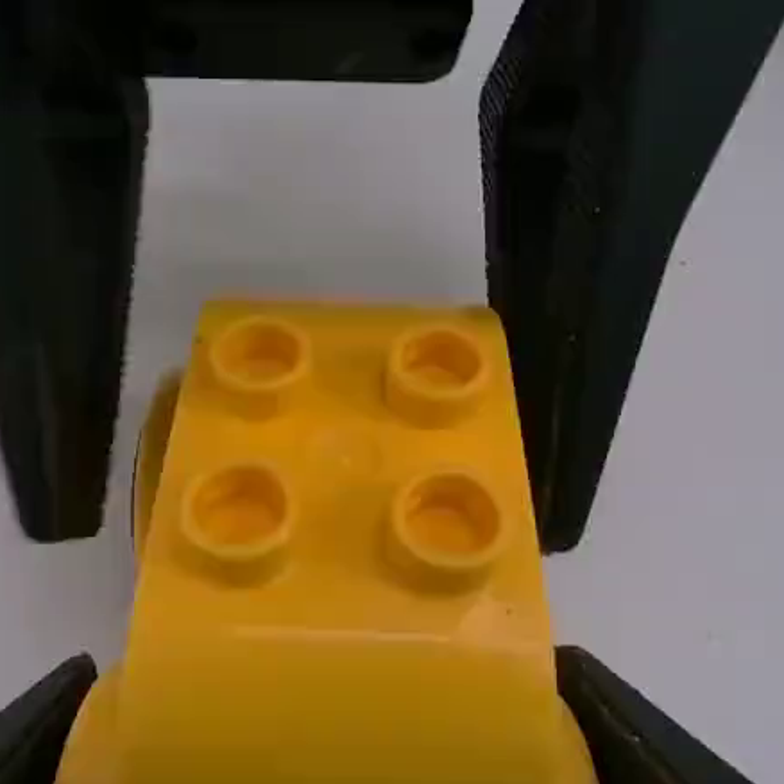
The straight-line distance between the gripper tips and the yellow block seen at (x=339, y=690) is 4.7 cm.
